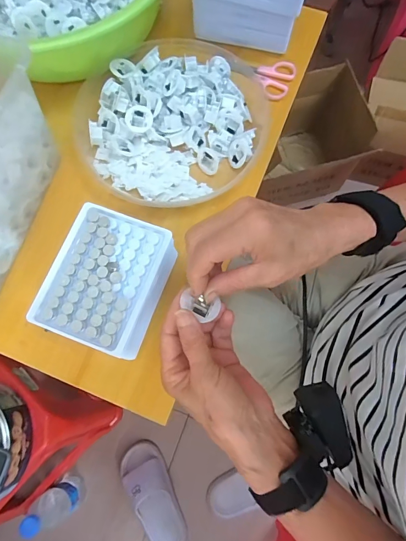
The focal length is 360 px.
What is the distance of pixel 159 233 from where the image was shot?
357 mm

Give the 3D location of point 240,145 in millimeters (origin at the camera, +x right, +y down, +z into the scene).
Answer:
(46, -151, 433)

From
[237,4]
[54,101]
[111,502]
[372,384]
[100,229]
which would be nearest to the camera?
[372,384]

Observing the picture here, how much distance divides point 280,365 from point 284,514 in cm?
19.1

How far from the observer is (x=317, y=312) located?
0.488m

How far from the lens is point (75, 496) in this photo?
0.737 meters

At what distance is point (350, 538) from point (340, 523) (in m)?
0.011

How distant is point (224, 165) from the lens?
445mm

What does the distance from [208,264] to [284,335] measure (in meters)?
0.238

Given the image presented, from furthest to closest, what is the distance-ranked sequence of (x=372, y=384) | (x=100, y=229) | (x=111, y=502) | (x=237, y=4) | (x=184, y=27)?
(x=111, y=502), (x=184, y=27), (x=237, y=4), (x=100, y=229), (x=372, y=384)

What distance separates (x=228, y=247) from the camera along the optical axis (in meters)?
0.248

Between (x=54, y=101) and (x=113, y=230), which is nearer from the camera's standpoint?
(x=113, y=230)

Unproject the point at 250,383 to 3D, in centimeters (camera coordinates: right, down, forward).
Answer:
(3.9, 9.3, 29.2)

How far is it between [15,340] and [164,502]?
55.8 cm

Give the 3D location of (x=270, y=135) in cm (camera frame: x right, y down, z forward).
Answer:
(8.8, -17.5, 46.1)

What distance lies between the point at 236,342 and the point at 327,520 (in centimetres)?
20.7

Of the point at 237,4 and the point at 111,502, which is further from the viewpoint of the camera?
the point at 111,502

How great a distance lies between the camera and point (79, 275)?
1.122ft

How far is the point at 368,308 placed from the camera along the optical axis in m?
0.375

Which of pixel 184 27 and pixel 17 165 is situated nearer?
pixel 17 165

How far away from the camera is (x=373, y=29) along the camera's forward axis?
1168 mm

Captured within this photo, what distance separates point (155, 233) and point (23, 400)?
16.81 inches

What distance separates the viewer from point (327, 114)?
931 mm
